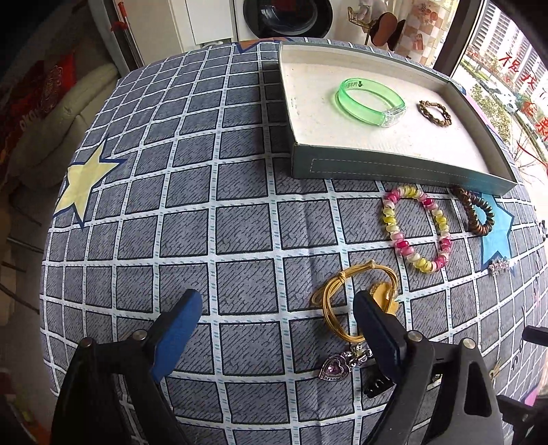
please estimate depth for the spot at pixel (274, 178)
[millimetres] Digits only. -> 152
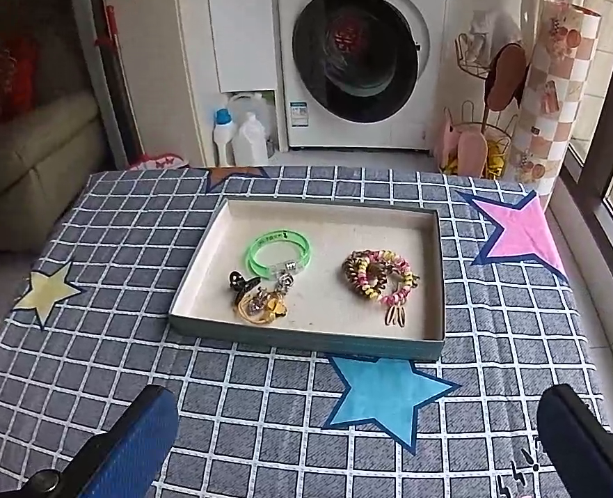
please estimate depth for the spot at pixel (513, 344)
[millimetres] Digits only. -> 418
